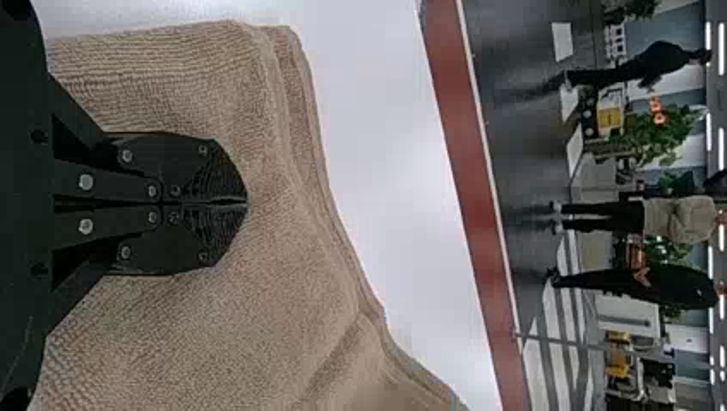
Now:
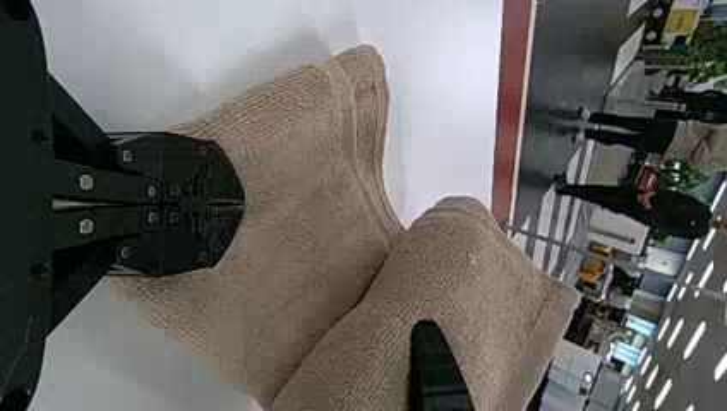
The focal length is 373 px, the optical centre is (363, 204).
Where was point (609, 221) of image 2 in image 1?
[616, 306]
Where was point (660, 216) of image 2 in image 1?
[664, 291]
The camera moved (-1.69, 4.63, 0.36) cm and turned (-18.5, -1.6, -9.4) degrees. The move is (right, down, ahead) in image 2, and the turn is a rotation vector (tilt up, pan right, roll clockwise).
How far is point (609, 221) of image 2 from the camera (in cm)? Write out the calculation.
Match in image 1: (616, 306)
Lens distortion: small
Without the rotation = (616, 306) rotated by (18.5, 1.6, 9.4) degrees = (608, 223)
Parallax in y = 223 - 221 = 2 px, too small to triangulate
Depth by eye: about 669.3 cm
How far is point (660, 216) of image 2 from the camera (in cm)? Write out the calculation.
Match in image 1: (664, 291)
Lens distortion: small
Without the rotation = (664, 291) rotated by (18.5, 1.6, 9.4) degrees = (660, 218)
Parallax in y = 218 - 216 = 2 px, too small to triangulate
Depth by eye: about 401.4 cm
